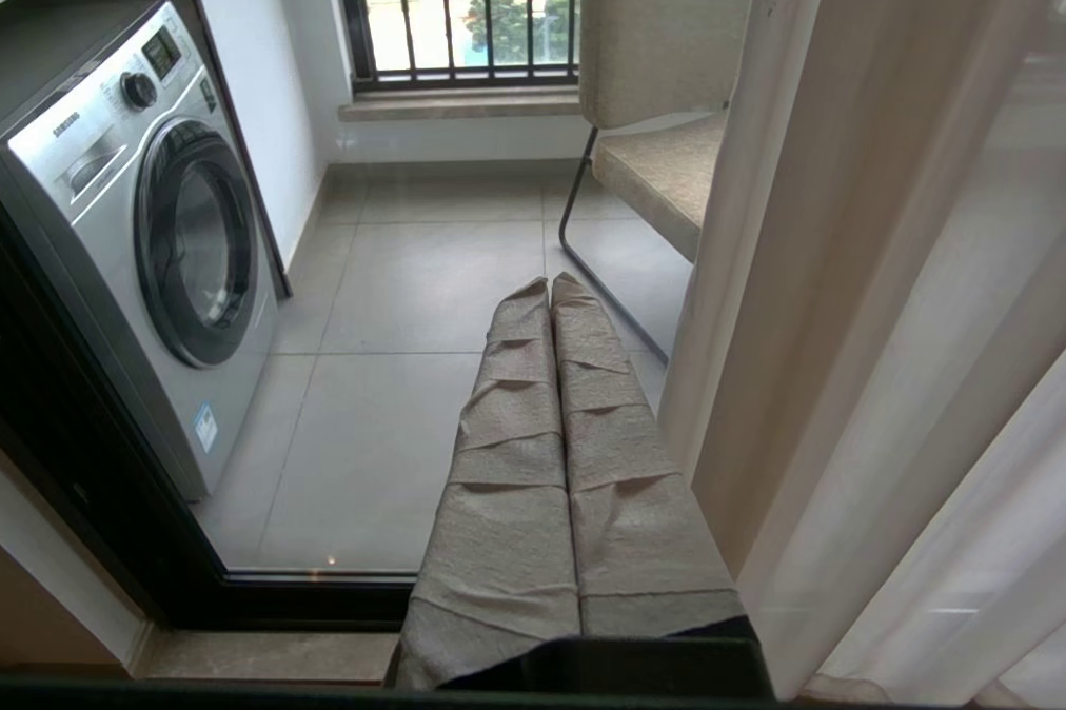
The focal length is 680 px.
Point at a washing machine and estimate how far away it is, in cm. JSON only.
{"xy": [75, 90], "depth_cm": 96.0}
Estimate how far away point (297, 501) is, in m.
1.39
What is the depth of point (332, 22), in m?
1.87
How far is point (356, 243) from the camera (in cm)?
195.6
